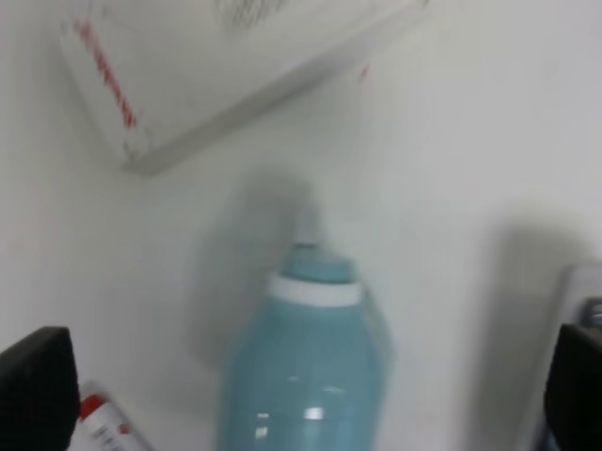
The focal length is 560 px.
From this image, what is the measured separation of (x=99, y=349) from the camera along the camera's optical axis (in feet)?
0.971

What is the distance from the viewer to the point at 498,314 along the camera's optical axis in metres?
0.258

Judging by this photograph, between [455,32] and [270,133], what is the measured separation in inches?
3.68

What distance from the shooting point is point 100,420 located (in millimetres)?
288

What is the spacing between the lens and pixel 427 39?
0.825 feet

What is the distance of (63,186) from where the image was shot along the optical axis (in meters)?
0.293

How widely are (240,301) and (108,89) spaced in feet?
0.375

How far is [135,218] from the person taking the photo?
0.287 meters

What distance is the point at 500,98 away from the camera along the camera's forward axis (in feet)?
0.816

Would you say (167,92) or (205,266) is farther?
(205,266)

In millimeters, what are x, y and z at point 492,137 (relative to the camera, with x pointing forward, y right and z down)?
(251, 85, -40)

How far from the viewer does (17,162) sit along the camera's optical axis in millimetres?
297

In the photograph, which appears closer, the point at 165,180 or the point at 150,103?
the point at 150,103

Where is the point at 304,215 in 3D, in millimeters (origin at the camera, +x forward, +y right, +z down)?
(270, 3, -6)

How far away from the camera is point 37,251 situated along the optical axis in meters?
0.299

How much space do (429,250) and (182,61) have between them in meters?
0.136

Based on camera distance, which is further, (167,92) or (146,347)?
(146,347)

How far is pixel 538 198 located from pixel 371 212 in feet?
0.239

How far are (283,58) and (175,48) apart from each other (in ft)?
0.146

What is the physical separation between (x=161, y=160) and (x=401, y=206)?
112mm

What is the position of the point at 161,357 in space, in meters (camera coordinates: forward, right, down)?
(0.290, -0.070, 0.065)
